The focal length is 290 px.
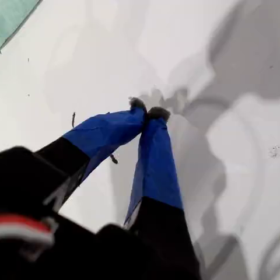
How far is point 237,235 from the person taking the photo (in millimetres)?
193

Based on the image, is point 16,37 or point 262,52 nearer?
point 262,52

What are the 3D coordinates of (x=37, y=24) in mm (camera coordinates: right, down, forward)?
(-86, -98, 245)

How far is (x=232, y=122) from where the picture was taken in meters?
0.184

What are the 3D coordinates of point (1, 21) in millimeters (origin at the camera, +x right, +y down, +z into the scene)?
(-125, -107, 263)

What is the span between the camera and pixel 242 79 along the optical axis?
6.98 inches

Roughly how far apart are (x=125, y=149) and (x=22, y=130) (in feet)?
0.369

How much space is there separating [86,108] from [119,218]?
9.4cm

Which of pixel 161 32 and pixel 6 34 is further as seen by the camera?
pixel 6 34

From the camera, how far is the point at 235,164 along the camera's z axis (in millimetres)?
187

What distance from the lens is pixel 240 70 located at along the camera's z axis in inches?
6.98

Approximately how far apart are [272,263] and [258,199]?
0.140 ft

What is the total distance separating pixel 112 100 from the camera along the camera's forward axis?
222 mm

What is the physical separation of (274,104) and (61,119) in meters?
0.168

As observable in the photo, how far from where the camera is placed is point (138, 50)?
8.11 inches

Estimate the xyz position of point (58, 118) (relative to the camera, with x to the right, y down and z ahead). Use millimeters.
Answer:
(-71, -19, 251)

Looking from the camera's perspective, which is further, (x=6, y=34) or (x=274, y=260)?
(x=6, y=34)

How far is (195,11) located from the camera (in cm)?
18.4

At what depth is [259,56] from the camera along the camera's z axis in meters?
0.171

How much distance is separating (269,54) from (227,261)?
13.9 cm

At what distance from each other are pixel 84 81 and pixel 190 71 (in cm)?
8.9
